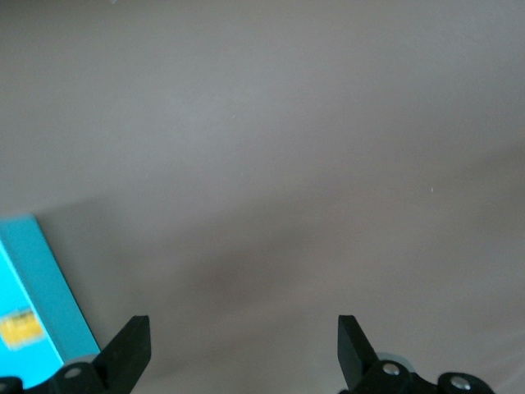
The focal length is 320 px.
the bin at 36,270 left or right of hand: left
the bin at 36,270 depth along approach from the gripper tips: 27.4 centimeters
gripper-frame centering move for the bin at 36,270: 31.2 centimeters to the left; 6.0 centimeters down
